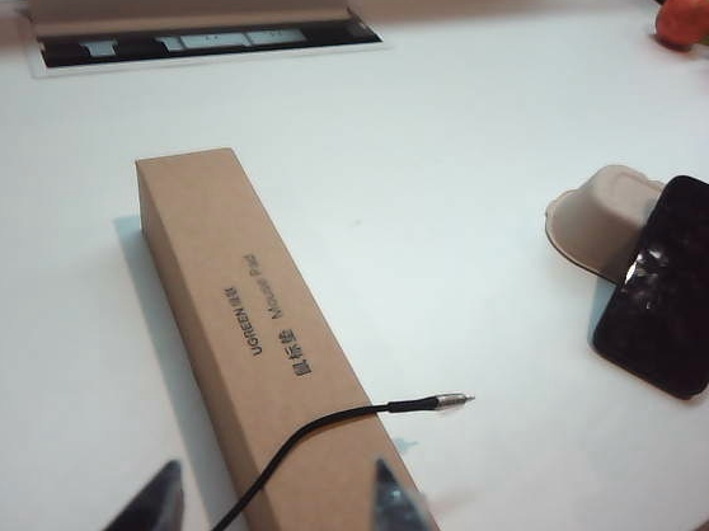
- If this photo were placed immediately to the right of another photo, would the phone at column 662, row 329 be closer to the join than to this photo's outer edge?
= no
- Turned upside down, would this picture show the phone at column 662, row 329 on the gripper's left?
= yes
